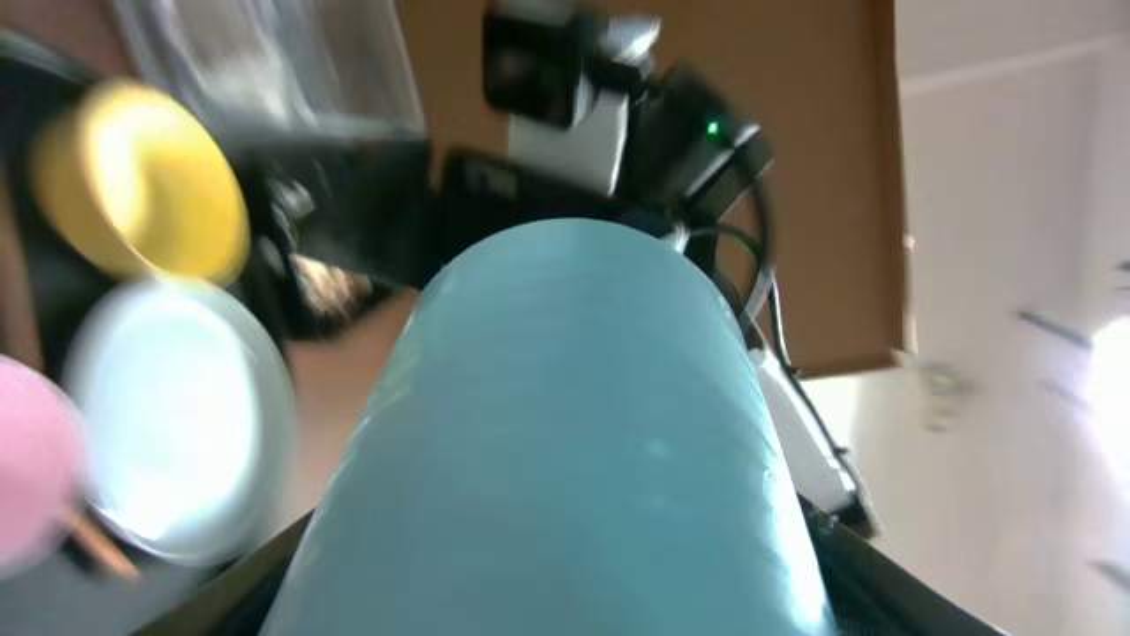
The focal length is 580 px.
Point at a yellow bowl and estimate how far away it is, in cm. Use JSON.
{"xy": [135, 188], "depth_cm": 38.2}
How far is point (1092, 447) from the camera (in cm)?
261.9
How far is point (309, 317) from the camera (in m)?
0.562
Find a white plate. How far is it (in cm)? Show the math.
Location: (173, 378)
Opposite edges: (152, 279), (219, 561)
Apparent size = √((219 - 152)² + (561 - 279)²) = 290 px
Physical size ≈ 19.4 cm
Depth = focal length · physical size / apparent size = 580 · 19.4 / 290 = 38.8 cm
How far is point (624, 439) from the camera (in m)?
0.067
